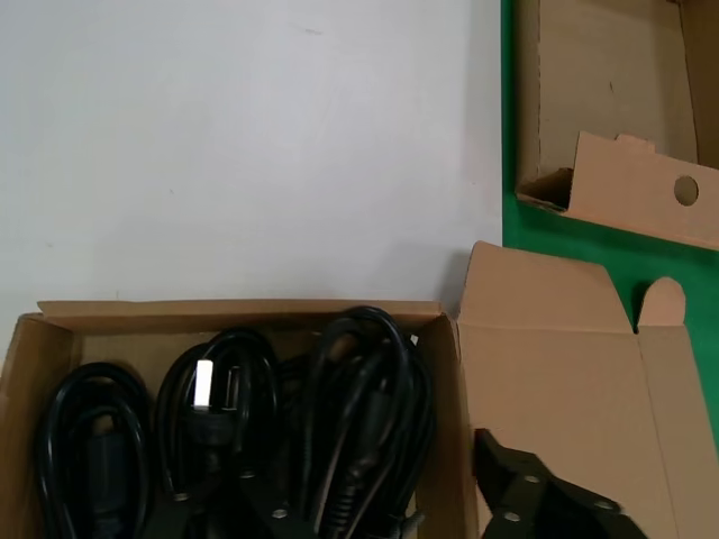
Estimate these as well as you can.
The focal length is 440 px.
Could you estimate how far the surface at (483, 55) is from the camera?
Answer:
13.3 inches
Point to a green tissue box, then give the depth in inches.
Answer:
no green tissue box in this image
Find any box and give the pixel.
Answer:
(225, 311)
